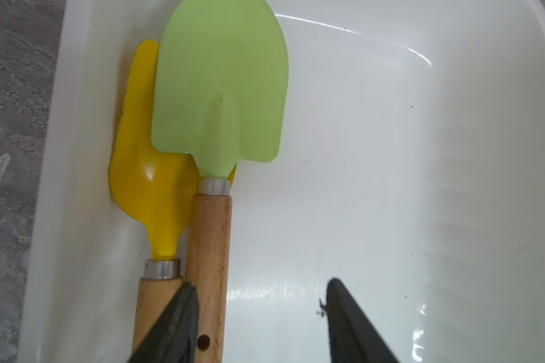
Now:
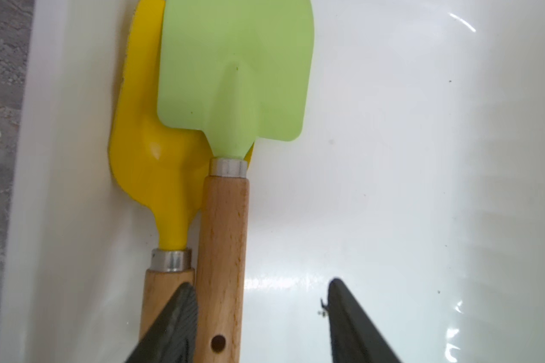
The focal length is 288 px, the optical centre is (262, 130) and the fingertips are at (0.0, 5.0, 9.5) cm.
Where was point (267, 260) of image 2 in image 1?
[248, 268]
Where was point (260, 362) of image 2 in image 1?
[242, 362]
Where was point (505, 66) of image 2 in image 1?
[456, 95]
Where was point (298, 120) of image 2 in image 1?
[275, 143]
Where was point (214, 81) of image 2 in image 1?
[201, 112]
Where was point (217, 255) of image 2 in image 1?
[203, 264]
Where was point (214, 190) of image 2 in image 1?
[201, 207]
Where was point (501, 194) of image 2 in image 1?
[457, 207]
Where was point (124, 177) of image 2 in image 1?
[122, 196]
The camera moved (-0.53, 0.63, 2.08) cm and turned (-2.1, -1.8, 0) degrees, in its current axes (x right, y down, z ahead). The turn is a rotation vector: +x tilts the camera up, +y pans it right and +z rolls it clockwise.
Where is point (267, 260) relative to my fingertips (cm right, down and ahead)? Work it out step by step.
Match in image 1: (248, 268)
Lens distortion: small, but non-square pixels can throw off triangulation
Estimated depth ≈ 15.8 cm
Right of the camera ≈ 0.3 cm
Down from the camera ≈ 6.6 cm
From the fingertips = (right, down, depth) − fingertips = (0.3, 6.6, 15.8) − (0.0, 5.0, 9.5) = (0.3, 1.6, 6.3) cm
Would the fingertips close on that exact spot? no
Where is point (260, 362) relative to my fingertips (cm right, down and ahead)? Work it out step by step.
Match in image 1: (242, 362)
Lens distortion: small
Corrected for the turn = (242, 362) rotated by (2.1, 1.8, 0) degrees = (252, 345)
Shift in y = 345 − 362 = -17 px
Pixels from centre = 345 − 130 = 215 px
Depth = (focal length × move down − pixels from centre × move ahead) ÷ shift = (288 × 0.63 − 215 × 2.08) ÷ (-17) = (181.44 − 447.2) ÷ (-17) = -265.76 ÷ (-17) = 15.6 cm
Right of the camera ≈ -0.1 cm
Down from the camera ≈ 11.8 cm
From the fingertips = (right, down, depth) − fingertips = (-0.1, 11.8, 15.6) − (0.0, 5.0, 9.5) = (-0.1, 6.8, 6.1) cm
Would the fingertips close on that exact spot? no
